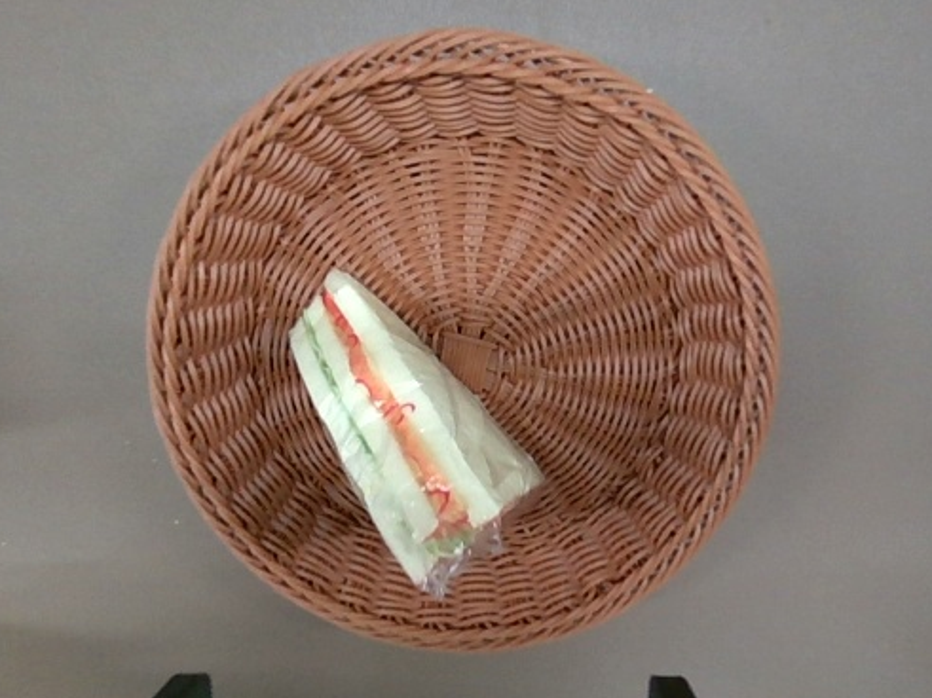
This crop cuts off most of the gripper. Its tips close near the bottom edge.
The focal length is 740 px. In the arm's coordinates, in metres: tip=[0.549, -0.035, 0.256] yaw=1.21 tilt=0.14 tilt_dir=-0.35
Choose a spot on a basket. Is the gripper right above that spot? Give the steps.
Basket: at (638, 270)
Spot straight below the gripper: (457, 481)
Error right in the image ≈ 0.088 m
Error up in the image ≈ 0.074 m
Image right, in the arm's axes = (cos(yaw), sin(yaw)) = (cos(1.21), sin(1.21)) = (0.353, 0.936)
Image up, in the arm's axes = (-sin(yaw), cos(yaw)) = (-0.936, 0.353)
Move = error right × image right + error up × image up = 0.088 × (0.353, 0.936) + 0.074 × (-0.936, 0.353) = (-0.038, 0.108) m
Target = tip + move = (0.549, -0.035) + (-0.038, 0.108) = (0.511, 0.073) m
Distance to move = √((-0.038)² + 0.108²) = 0.114 m
Lined up (within 0.02 m)? 0.114 ≥ 0.02, so no
